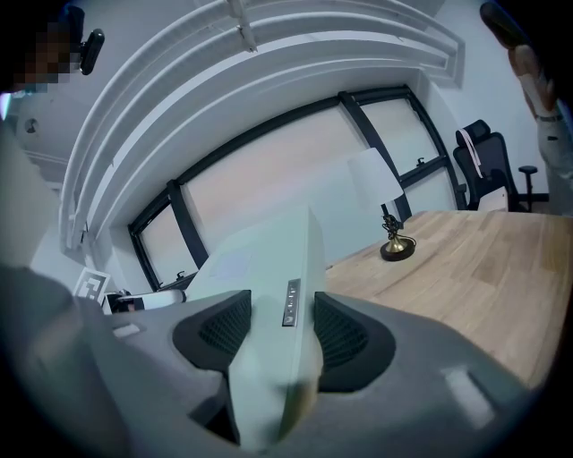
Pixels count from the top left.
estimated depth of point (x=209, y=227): 1039 millimetres
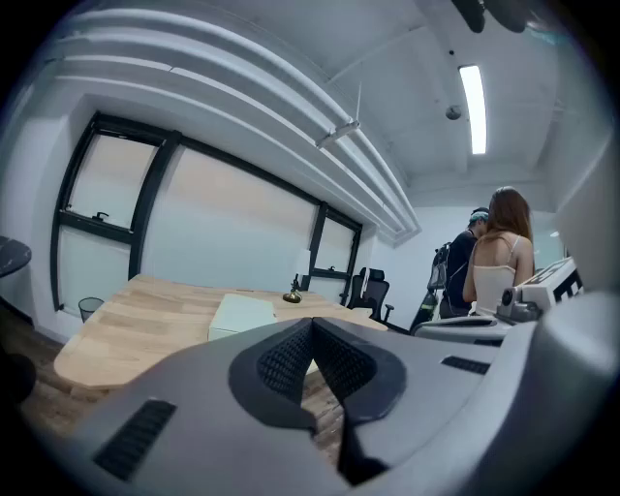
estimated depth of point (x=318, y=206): 1780 millimetres
